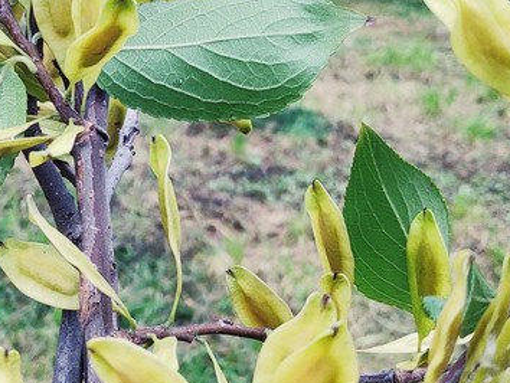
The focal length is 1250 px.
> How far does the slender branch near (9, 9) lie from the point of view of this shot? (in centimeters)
approx. 24.5cm
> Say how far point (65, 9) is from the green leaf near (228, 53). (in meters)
approx. 0.035m
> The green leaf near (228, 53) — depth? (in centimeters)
approx. 24.6cm
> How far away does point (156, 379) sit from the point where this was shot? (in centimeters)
approx. 20.1cm
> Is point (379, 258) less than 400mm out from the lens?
yes
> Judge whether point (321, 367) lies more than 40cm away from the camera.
no
